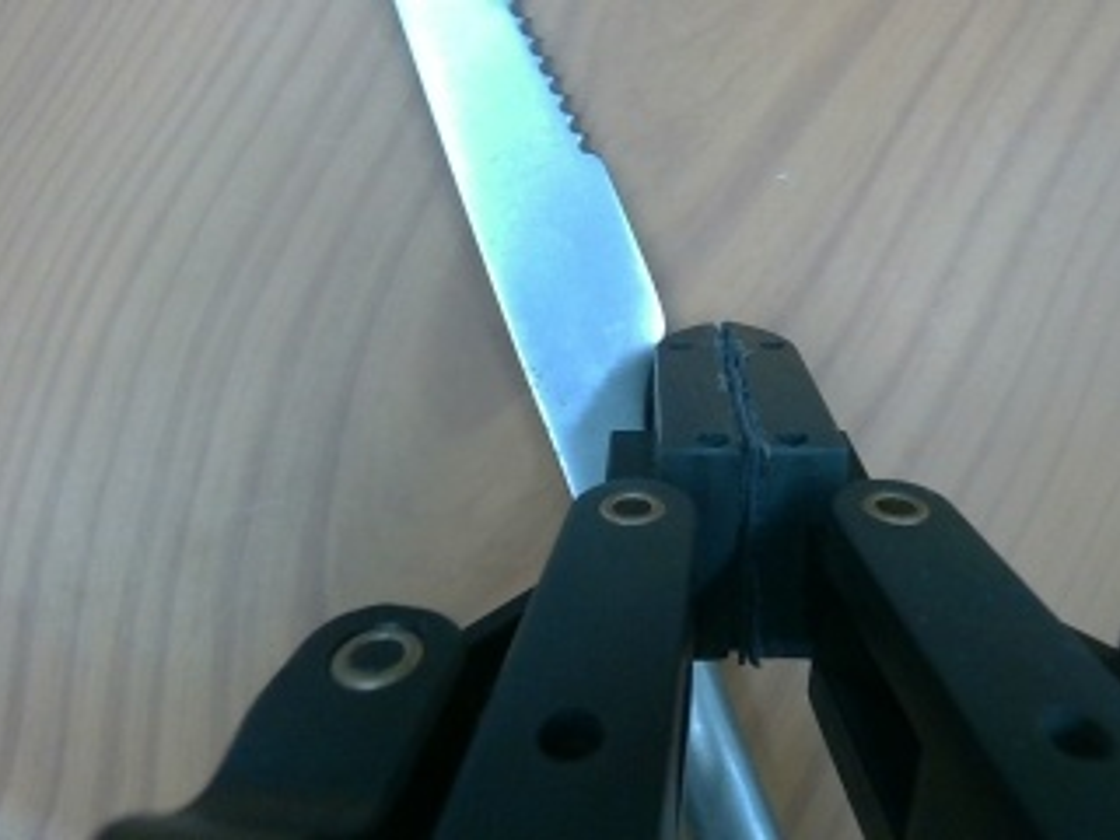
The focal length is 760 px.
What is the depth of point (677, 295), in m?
0.111
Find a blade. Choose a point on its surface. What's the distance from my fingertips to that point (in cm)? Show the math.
Where the fingertips would meet: at (733, 433), depth ≈ 11.2 cm
Blade: at (568, 274), depth ≈ 10.4 cm
Ahead = object depth − fingertip depth = 10.4 − 11.2 = -0.8 cm
Right of the fingertips ≈ -2.3 cm
Down from the fingertips ≈ -2.2 cm
Distance = √(ahead² + right² + down²) = √((-0.8)² + (-2.3)² + (-2.2)²) = 3.3 cm
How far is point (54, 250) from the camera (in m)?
0.107
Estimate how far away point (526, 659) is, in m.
0.056
